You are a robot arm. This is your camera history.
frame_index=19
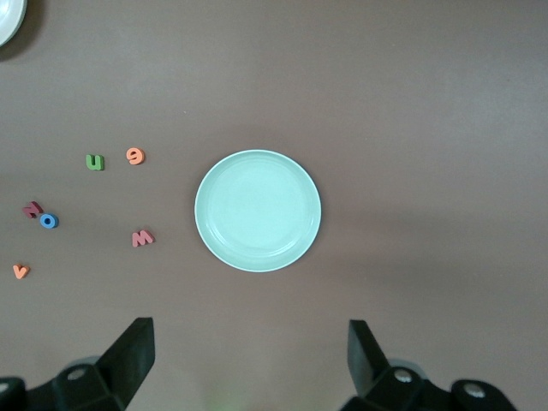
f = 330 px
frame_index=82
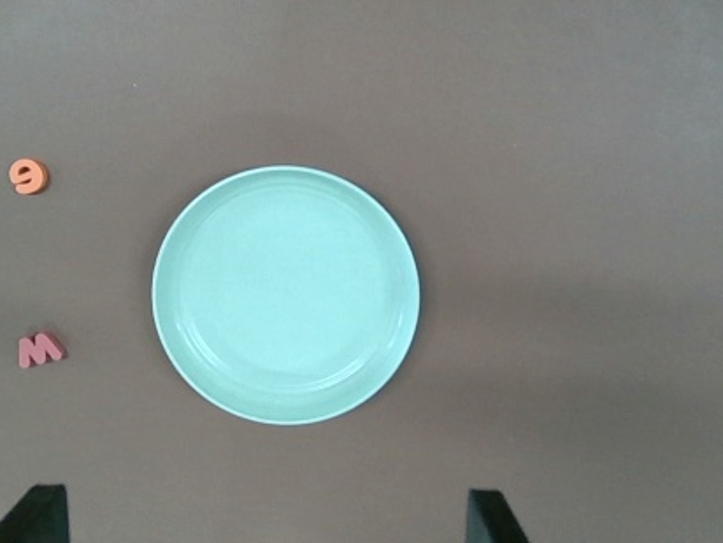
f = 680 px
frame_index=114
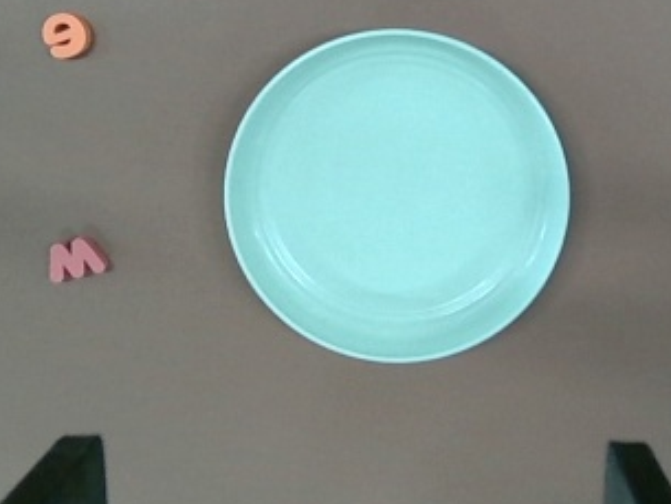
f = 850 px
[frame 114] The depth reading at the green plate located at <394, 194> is 50.8 cm.
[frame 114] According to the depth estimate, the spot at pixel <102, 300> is 56.1 cm from the camera.
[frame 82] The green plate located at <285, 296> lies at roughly 52.2 cm from the camera.
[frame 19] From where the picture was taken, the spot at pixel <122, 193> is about 54.7 cm away.
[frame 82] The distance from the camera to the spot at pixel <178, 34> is 48.0 cm.
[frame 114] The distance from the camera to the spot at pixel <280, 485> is 58.9 cm.
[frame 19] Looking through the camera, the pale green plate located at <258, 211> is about 54.2 cm away.
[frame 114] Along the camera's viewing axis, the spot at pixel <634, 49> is 46.7 cm out.
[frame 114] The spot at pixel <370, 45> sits 46.9 cm from the camera.
